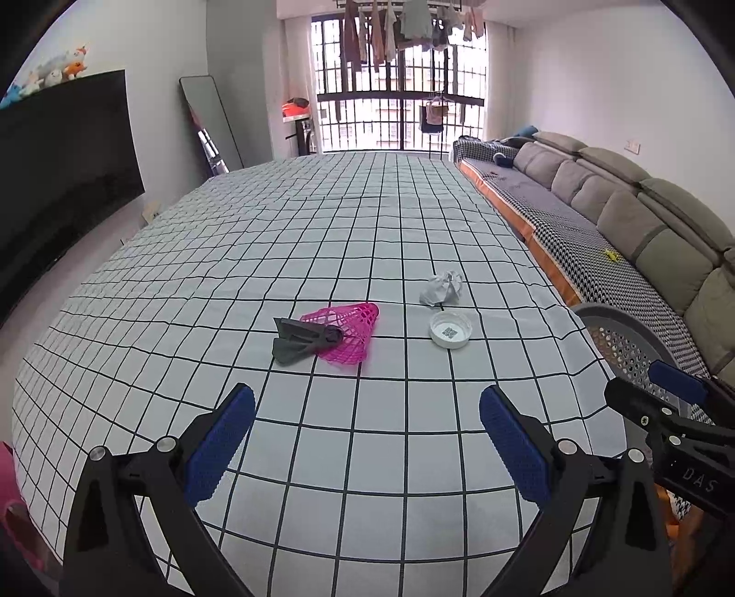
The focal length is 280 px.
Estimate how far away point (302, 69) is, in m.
2.549
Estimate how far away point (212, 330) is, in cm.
27.1
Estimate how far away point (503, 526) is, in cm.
12.4
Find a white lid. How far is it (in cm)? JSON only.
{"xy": [450, 330], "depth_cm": 26.2}
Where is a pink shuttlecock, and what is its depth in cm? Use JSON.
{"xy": [356, 349], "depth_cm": 24.5}
